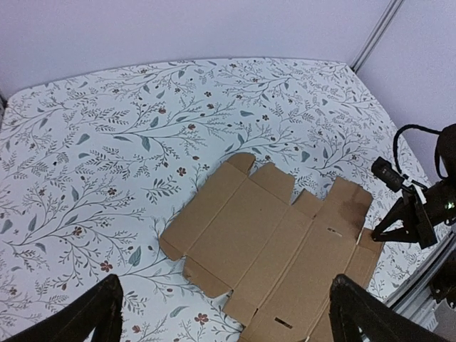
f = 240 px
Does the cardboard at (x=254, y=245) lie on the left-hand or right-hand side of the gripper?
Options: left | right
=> right
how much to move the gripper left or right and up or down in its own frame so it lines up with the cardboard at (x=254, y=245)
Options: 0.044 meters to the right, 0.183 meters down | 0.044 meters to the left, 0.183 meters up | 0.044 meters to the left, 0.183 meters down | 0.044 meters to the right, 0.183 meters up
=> 0.044 meters to the right, 0.183 meters down
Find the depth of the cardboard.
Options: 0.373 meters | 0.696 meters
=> 0.373 meters
